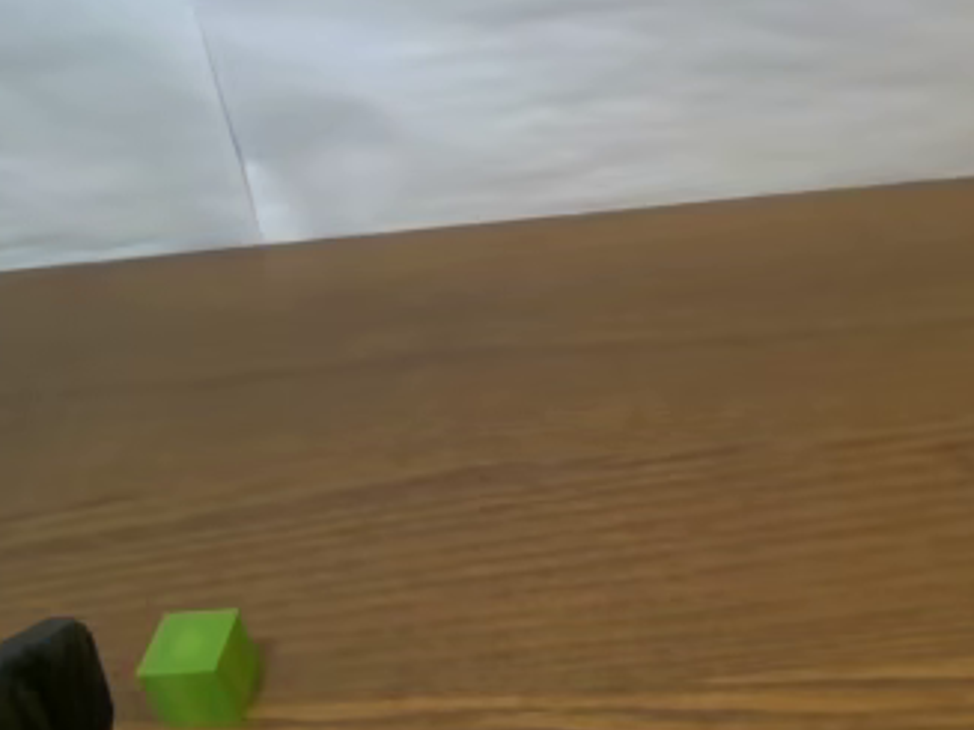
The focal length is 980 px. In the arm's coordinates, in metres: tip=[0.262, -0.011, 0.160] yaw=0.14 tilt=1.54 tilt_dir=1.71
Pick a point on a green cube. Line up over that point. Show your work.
Green cube: at (201, 668)
Going straight down, the gripper lands: below the picture
Offset right in the picture ≈ -0.138 m
Offset up in the picture ≈ 0.151 m
Picture right, in the arm's axes = (cos(yaw), sin(yaw)) = (cos(0.14), sin(0.14)) = (0.990, 0.140)
Picture up, in the arm's axes = (-sin(yaw), cos(yaw)) = (-0.140, 0.990)
Move = offset right · picture right + offset up · picture up = -0.138 · (0.990, 0.140) + 0.151 · (-0.140, 0.990) = (-0.158, 0.130) m
Target = tip + move = (0.262, -0.011) + (-0.158, 0.130) = (0.104, 0.119) m
Length of the move = √((-0.158)² + 0.130²) = 0.205 m
Lined up before moving (within 0.02 m)? 0.205 ≥ 0.02, so no
